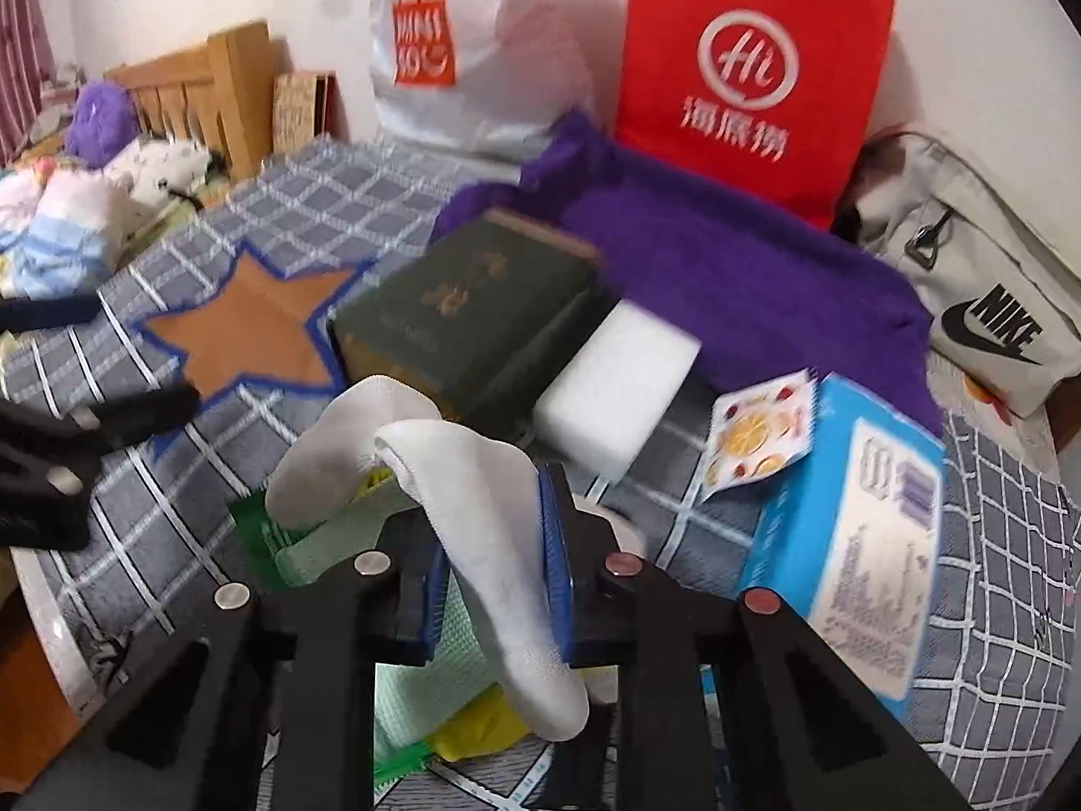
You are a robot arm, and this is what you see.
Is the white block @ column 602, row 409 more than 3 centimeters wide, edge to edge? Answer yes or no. yes
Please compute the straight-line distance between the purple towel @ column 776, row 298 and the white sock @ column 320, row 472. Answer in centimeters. around 32.7 centimeters
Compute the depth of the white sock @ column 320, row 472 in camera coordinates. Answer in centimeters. around 11.9 centimeters
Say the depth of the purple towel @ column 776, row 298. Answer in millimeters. around 300 millimeters
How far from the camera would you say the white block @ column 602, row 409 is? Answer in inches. around 7.8 inches
